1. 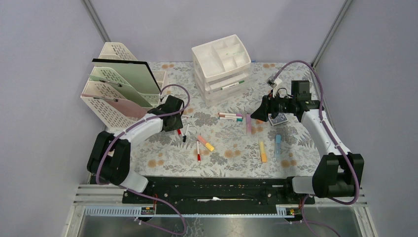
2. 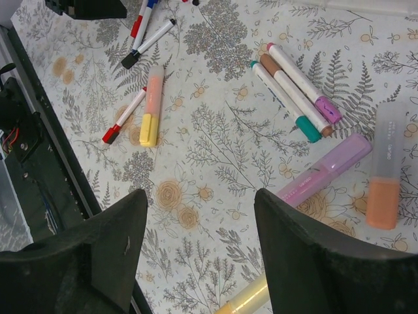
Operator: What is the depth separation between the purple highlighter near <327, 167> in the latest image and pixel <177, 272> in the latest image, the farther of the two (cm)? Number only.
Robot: 7.2
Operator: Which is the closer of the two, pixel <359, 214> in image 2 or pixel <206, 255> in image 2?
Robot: pixel <359, 214> in image 2
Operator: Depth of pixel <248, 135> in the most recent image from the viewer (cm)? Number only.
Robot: 34.0
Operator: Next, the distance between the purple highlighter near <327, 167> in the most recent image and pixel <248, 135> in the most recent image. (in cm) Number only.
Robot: 9.9
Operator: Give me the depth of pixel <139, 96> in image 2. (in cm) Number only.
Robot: 41.7
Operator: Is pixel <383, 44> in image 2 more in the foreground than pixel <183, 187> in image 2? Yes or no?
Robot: yes
